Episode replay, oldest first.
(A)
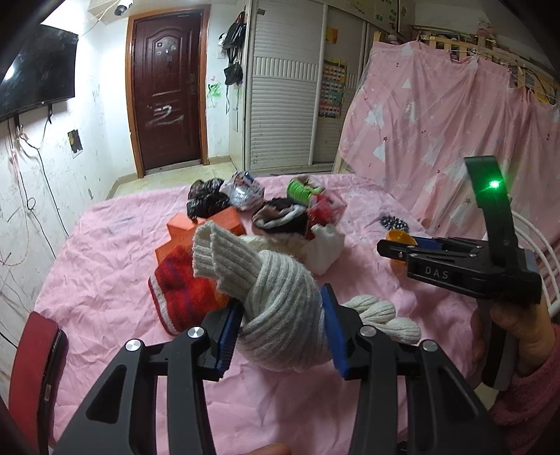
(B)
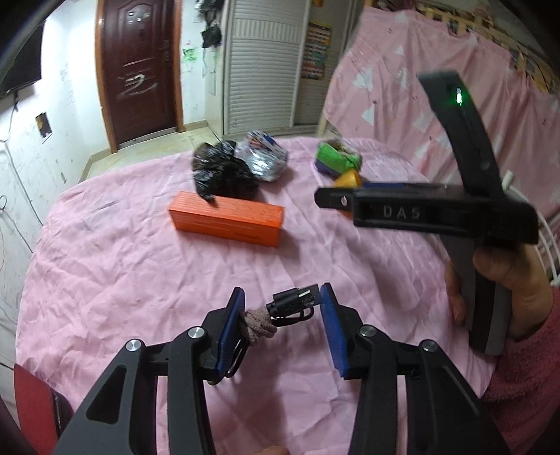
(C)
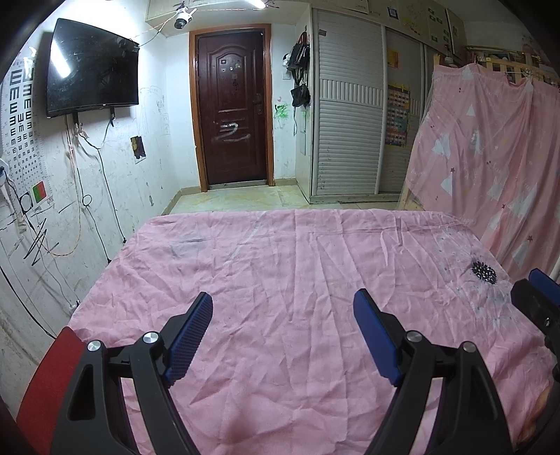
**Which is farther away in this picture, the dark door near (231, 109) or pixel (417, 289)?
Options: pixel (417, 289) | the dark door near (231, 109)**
the dark door near (231, 109)

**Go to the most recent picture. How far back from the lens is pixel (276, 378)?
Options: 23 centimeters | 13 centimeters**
13 centimeters

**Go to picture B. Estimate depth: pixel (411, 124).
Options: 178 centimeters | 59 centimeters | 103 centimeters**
103 centimeters

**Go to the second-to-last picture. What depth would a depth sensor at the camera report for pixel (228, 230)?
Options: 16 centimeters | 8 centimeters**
16 centimeters

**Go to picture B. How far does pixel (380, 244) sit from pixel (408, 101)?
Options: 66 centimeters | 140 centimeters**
140 centimeters

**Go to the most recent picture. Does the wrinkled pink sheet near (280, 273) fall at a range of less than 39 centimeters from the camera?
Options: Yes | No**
Yes

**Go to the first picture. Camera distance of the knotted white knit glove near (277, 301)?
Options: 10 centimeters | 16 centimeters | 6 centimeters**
10 centimeters

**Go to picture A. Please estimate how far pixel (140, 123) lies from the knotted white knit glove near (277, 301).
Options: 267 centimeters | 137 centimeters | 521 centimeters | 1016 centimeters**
267 centimeters

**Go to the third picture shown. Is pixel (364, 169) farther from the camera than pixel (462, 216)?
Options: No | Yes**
Yes

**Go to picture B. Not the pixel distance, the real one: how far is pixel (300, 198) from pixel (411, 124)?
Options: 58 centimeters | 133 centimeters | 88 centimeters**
133 centimeters

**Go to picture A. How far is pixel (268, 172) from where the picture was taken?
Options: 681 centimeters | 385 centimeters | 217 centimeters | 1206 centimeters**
217 centimeters

